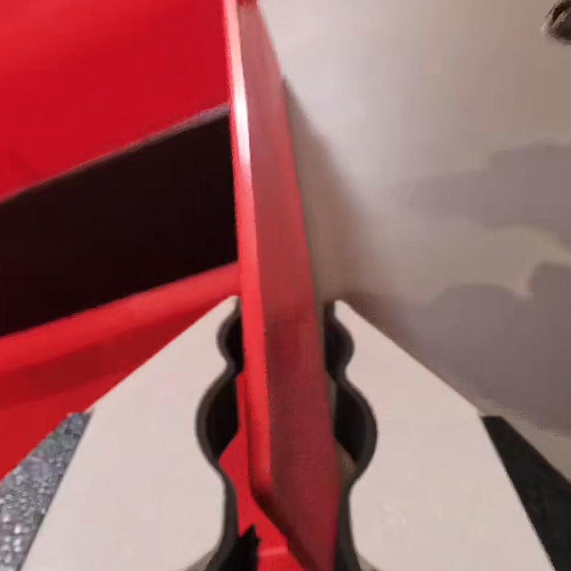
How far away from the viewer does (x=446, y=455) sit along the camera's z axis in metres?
0.082

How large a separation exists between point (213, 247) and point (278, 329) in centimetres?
12.3

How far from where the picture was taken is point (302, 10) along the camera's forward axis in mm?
358

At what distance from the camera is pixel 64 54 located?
0.315 m

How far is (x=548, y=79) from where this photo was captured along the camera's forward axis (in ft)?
0.851

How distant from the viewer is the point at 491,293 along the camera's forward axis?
0.706 ft

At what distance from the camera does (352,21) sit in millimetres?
334

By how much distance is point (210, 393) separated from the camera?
3.76 inches

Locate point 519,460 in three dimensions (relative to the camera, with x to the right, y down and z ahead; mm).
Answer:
(36, 27, 82)

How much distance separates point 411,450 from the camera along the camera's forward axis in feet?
0.273

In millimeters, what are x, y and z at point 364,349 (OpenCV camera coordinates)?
(16, 14, 109)

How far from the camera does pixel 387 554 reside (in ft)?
0.218

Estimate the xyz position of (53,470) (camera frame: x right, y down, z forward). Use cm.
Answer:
(-3.4, 2.8, 7.9)
